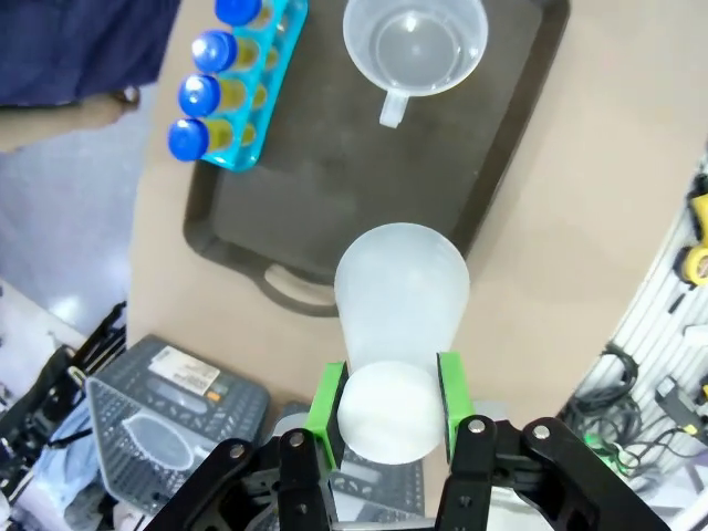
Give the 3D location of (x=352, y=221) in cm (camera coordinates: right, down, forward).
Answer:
(-0.5, -5.1, 40.5)

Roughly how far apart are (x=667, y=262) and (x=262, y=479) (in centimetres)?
65.2

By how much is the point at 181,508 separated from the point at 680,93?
507mm

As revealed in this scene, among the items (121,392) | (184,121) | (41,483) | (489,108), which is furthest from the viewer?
(41,483)

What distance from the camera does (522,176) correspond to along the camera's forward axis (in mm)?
365

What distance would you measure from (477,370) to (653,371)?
40.8cm

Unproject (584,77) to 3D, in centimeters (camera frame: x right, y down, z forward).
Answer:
(22.1, -18.9, 31.5)

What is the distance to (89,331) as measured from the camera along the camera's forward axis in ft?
6.006

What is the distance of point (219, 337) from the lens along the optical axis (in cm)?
49.6

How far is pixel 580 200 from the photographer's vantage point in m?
0.363

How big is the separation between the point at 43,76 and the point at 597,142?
0.596 meters

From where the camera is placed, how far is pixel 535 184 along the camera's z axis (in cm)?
36.5

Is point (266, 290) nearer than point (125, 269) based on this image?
Yes

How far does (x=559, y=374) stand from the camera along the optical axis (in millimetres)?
445

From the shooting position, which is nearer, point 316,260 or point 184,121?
point 184,121

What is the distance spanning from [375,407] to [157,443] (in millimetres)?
476

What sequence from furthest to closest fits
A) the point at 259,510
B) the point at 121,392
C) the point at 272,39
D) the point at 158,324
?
the point at 158,324, the point at 121,392, the point at 272,39, the point at 259,510

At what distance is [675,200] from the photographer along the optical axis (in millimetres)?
342

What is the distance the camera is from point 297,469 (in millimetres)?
92

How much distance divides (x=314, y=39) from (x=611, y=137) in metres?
0.308

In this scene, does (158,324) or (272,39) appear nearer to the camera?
(272,39)

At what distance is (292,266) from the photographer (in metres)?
0.435

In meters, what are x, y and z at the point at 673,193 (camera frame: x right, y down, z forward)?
(0.348, -0.087, 0.339)
